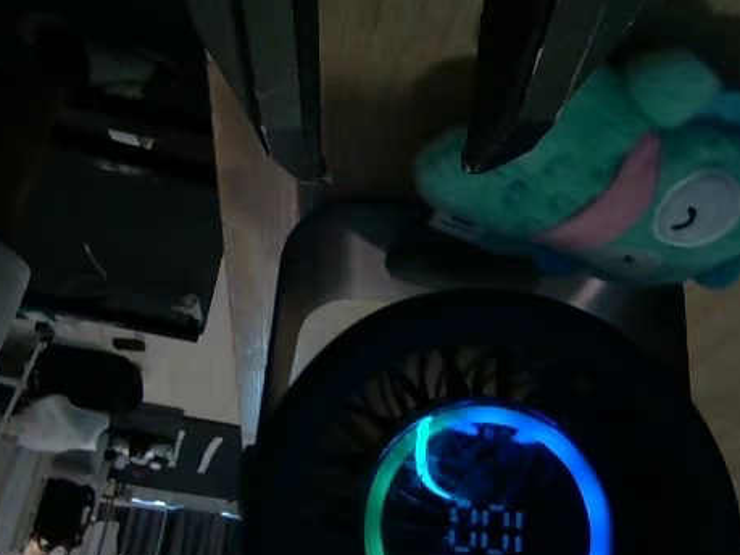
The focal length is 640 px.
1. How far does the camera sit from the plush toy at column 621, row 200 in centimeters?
~18.6 cm
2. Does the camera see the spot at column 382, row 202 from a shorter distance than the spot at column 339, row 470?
no
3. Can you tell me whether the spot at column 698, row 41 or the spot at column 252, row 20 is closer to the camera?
the spot at column 252, row 20
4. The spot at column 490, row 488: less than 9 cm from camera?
no
